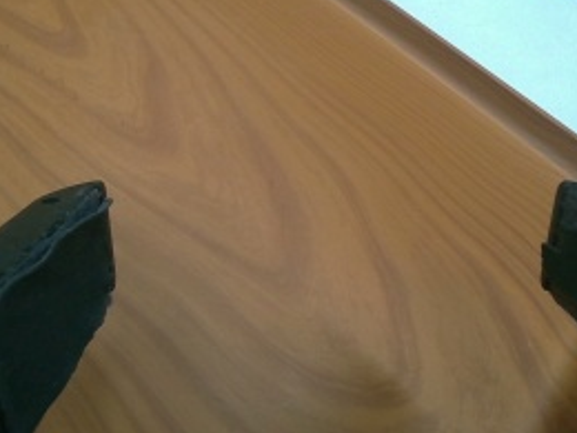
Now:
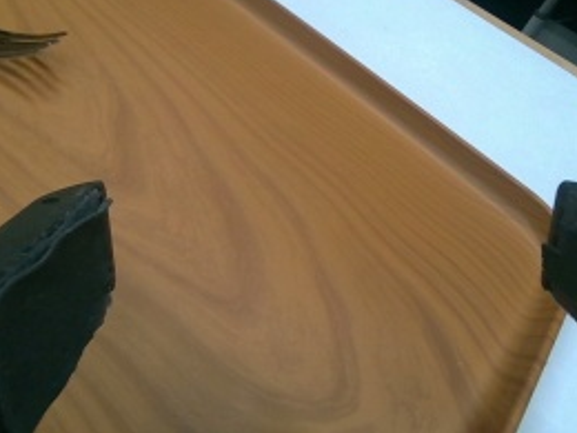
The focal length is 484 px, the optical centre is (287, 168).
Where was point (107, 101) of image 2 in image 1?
[137, 55]
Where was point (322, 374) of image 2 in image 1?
[379, 355]
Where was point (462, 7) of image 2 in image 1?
out of view
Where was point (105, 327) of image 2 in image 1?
[139, 301]
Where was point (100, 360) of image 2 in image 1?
[135, 337]
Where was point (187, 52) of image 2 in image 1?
[221, 4]
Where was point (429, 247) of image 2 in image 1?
[491, 215]
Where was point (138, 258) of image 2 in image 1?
[174, 225]
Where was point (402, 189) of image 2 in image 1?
[459, 152]
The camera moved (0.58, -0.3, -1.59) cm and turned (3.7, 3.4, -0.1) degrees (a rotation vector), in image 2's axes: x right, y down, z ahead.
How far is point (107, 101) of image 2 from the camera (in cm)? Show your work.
Match in image 1: (137, 55)
Lens distortion: small
Without the rotation = (137, 55) rotated by (-3.7, -3.4, 0.1) degrees = (107, 85)
Disparity in y = 85 − 101 = -16 px
Pixels from centre = 85 − 168 = -83 px
Depth = (focal length × move down − pixels from centre × move ahead) ÷ disparity = (484 × (-0.3) − (-83) × (-1.59)) ÷ (-16) = (-145.2 − 131.97) ÷ (-16) = -277.17 ÷ (-16) = 17.3 cm
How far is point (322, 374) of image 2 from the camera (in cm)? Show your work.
Match in image 1: (379, 355)
Lens distortion: small
Without the rotation = (379, 355) rotated by (-3.7, -3.4, 0.1) degrees = (351, 390)
Disparity in x = 351 − 322 = 29 px
Pixels from centre = 351 − 287 = 64 px
Depth = (focal length × move right − pixels from centre × move ahead) ÷ disparity = (484 × 0.58 − 64 × (-1.59)) ÷ 29 = (280.72 − (-101.76)) ÷ 29 = 382.48 ÷ 29 = 13.2 cm
